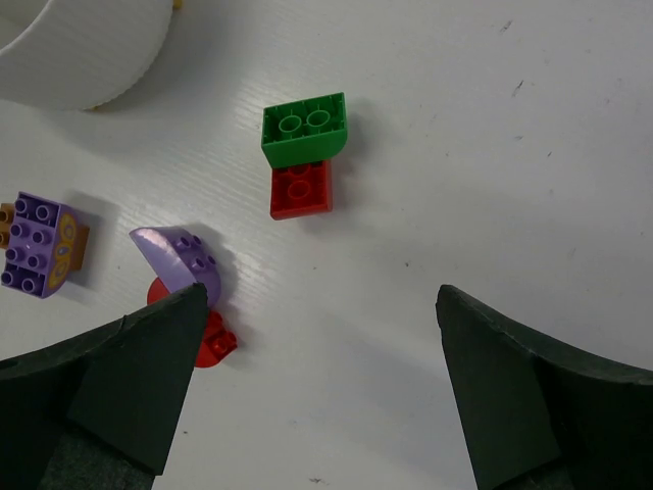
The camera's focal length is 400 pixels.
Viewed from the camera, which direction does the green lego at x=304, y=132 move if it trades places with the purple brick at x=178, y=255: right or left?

Left.

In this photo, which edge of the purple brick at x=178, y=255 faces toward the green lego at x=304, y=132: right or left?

Right.

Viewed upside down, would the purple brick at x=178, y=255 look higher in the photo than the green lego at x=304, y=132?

Yes.

